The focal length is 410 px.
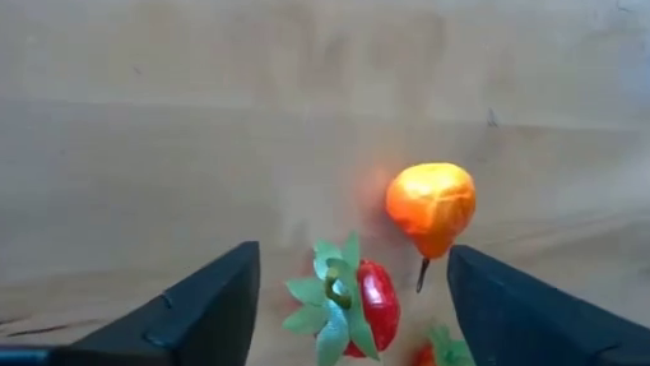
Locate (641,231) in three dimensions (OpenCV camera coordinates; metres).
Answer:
(0.213, 0.033, 0.279)

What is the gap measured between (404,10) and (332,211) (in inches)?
3.38

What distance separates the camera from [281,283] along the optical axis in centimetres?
14.3

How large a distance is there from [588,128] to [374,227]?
16.1cm

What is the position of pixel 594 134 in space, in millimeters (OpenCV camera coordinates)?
(158, -28, 245)

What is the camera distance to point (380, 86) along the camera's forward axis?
163 mm

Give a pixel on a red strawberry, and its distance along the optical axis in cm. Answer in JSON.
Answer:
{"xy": [362, 309], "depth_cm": 13.4}

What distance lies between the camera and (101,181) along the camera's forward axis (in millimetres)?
113

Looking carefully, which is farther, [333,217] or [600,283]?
[600,283]

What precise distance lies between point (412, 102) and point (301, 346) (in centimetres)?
10.5

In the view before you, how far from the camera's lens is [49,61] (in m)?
0.106

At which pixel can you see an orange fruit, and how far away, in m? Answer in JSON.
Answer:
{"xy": [430, 207], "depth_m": 0.144}

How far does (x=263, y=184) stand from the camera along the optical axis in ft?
0.456

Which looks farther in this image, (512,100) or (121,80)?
(512,100)

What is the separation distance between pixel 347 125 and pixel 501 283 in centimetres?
8.9

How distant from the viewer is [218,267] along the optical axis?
0.288 feet

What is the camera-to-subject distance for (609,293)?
0.853 feet

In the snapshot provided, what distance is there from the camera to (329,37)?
15.0 cm

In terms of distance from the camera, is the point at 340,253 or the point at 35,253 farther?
the point at 340,253
